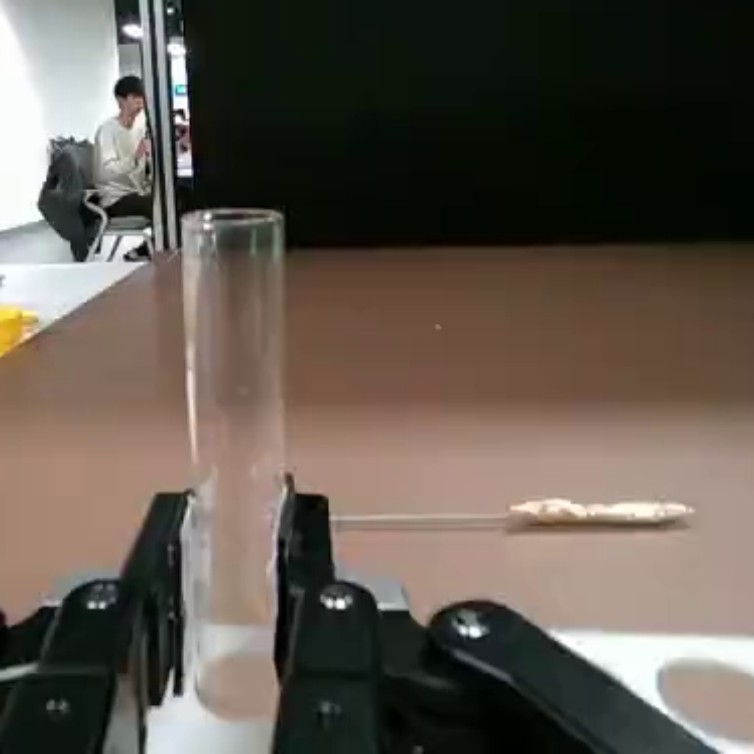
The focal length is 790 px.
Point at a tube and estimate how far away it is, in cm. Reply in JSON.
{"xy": [232, 248], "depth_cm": 13.1}
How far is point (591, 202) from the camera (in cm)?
128.4
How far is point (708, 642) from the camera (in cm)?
30.3
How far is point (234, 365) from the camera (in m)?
0.134
